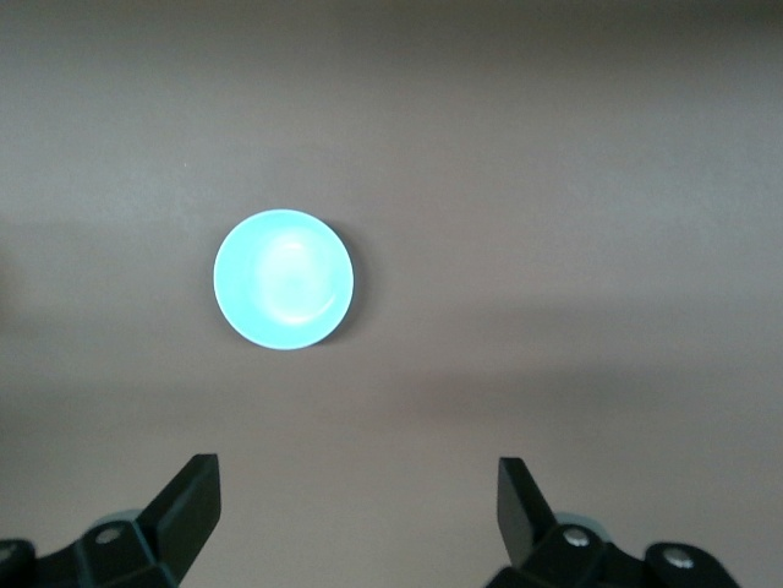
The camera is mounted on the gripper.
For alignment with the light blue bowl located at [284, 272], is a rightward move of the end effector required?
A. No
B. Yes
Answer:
A. No
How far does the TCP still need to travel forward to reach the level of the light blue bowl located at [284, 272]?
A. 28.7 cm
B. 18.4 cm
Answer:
A. 28.7 cm
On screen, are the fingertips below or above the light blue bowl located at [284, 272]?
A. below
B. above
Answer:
A. below
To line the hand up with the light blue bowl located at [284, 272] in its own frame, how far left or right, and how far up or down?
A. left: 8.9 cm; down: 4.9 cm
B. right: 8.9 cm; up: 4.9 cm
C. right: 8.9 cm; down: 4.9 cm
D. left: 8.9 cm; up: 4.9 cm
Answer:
D. left: 8.9 cm; up: 4.9 cm
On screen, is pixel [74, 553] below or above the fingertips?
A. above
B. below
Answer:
B. below
